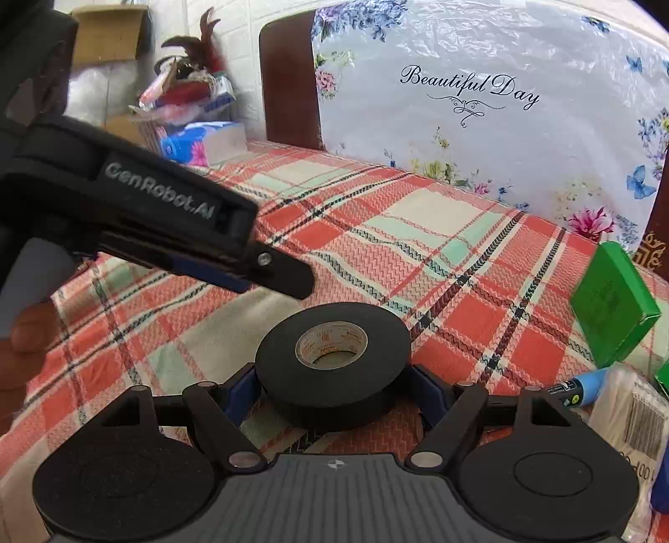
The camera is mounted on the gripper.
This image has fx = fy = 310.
> Is the black tape roll more than 3.7 inches wide, edge to edge? Answer yes or no.
No
> What's the distance from my viewpoint to the plaid cloth, in inches?
7.7
